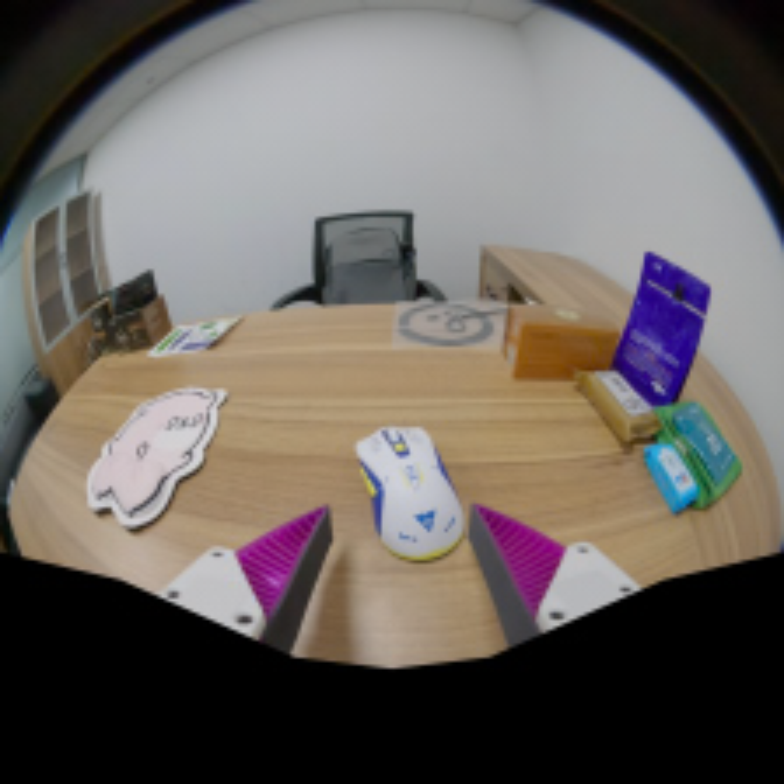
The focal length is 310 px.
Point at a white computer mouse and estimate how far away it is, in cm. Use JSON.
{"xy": [418, 509], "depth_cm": 19.2}
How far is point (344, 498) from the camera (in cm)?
23.4
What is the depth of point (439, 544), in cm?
18.5
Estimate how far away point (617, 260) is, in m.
0.80
